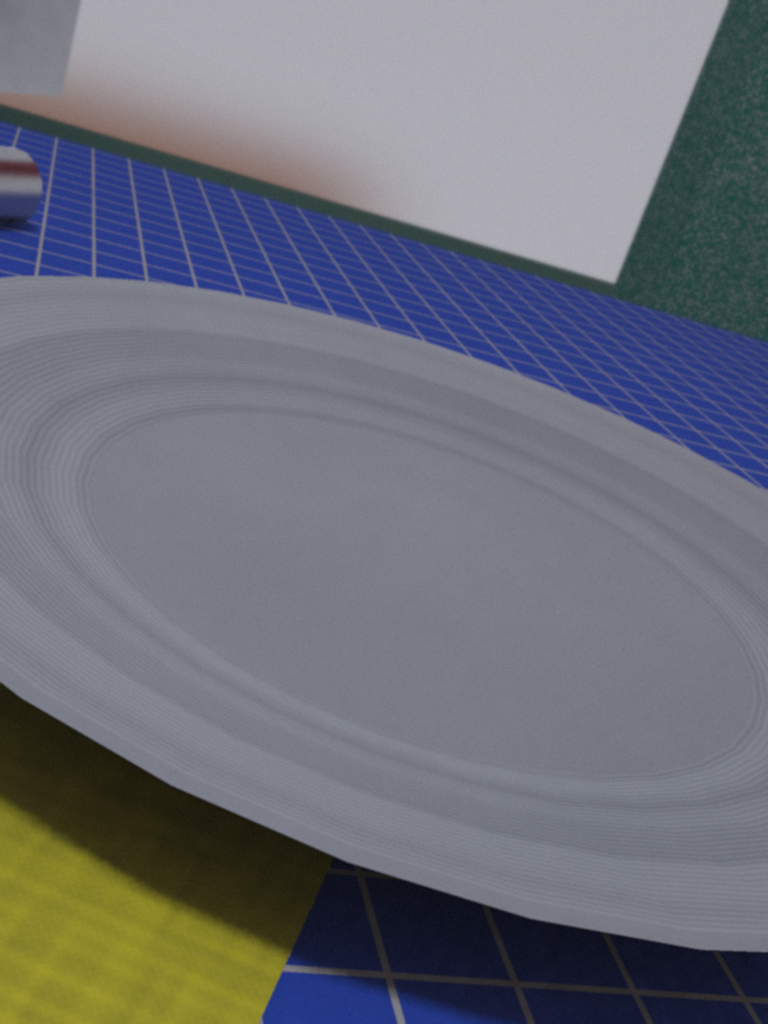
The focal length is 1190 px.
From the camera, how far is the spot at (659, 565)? 31.6 cm
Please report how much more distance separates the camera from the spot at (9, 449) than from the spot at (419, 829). 8.2 cm
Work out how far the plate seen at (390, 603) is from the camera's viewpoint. 24.5 cm
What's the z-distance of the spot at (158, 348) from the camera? 32.2 cm
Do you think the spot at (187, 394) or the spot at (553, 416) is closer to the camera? The spot at (187, 394)
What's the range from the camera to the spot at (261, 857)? 16.8 cm
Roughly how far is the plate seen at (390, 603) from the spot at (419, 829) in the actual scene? 8.9 cm
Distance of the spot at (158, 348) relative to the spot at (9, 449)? 8.8 cm
